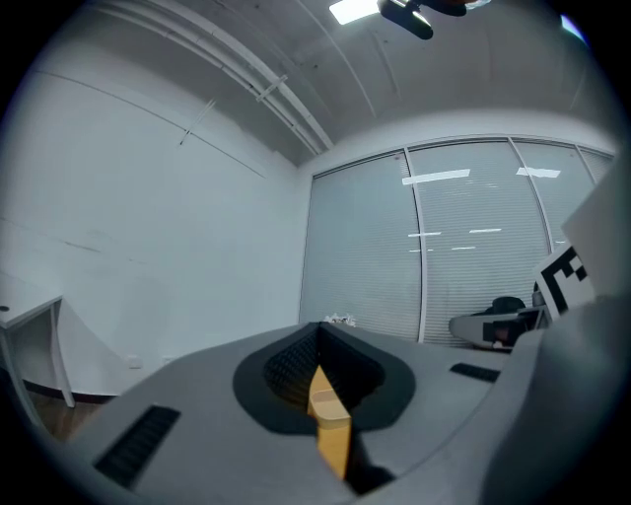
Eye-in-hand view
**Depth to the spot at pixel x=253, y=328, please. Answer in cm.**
110.2cm

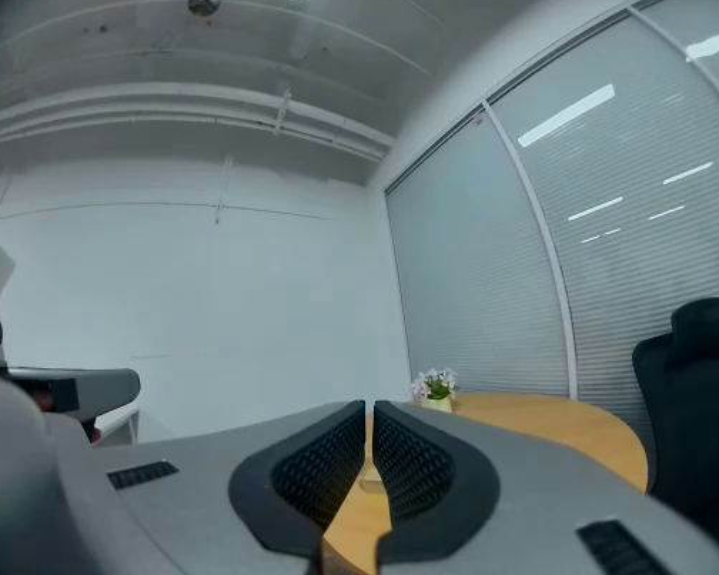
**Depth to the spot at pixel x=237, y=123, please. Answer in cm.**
124.6cm

